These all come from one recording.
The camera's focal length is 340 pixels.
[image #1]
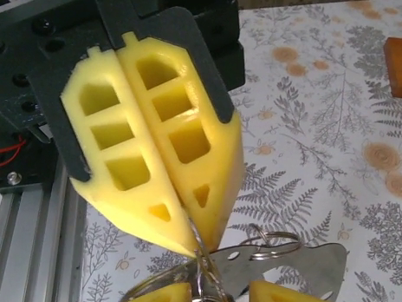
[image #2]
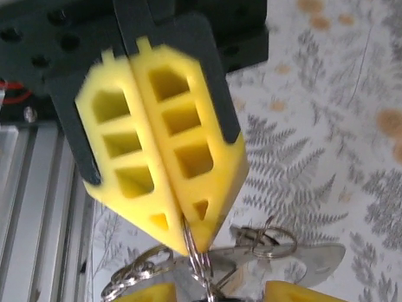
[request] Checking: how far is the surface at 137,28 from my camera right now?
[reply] 103 millimeters
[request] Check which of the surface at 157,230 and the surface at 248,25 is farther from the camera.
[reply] The surface at 248,25
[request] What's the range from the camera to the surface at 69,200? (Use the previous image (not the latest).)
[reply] 350 millimeters
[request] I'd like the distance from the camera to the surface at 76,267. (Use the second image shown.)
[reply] 294 millimeters
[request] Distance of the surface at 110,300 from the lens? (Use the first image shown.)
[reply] 277 millimeters
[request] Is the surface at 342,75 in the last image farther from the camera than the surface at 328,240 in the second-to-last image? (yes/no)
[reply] Yes
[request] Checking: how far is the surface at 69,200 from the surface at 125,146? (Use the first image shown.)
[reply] 283 millimeters
